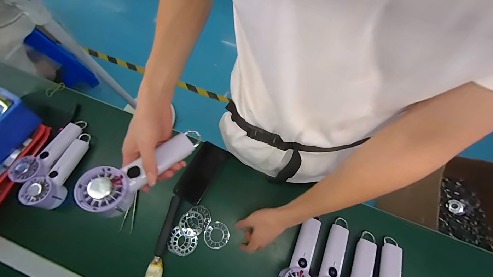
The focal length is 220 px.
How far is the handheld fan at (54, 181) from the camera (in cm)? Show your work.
Opposite edges: (18, 200), (91, 137)
Real size ≈ 23.9 cm
Apparent size = √((91 - 18)² + (200 - 137)²) = 96 px
Depth = focal length · real size / apparent size = 220 · 23.9 / 96 = 54.8 cm
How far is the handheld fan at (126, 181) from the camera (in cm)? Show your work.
Opposite edges: (73, 194), (199, 143)
Real size ≈ 21.6 cm
Apparent size = √((199 - 73)² + (194 - 143)²) = 136 px
Depth = focal length · real size / apparent size = 220 · 21.6 / 136 = 34.9 cm
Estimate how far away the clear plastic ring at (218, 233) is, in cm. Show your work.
Opposite edges: (216, 220), (216, 249)
Real size ≈ 7.0 cm
Apparent size = 249 - 220 = 29 px
Depth = focal length · real size / apparent size = 220 · 7.0 / 29 = 53.1 cm
